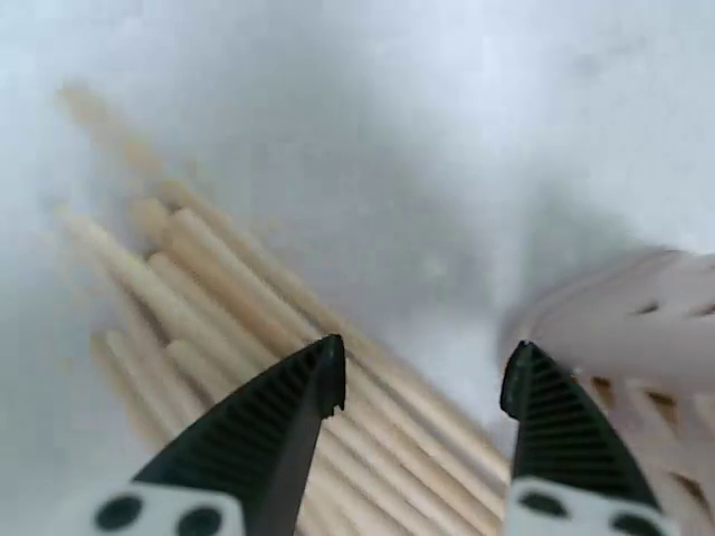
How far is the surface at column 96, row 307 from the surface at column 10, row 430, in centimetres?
approximately 3.7 centimetres
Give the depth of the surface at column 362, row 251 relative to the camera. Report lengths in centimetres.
approximately 14.4 centimetres
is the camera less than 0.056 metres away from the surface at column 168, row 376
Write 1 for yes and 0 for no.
0
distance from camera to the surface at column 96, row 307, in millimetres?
approximately 132 millimetres
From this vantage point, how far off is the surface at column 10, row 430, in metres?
approximately 0.127 metres
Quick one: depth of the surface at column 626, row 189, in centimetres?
approximately 15.8 centimetres
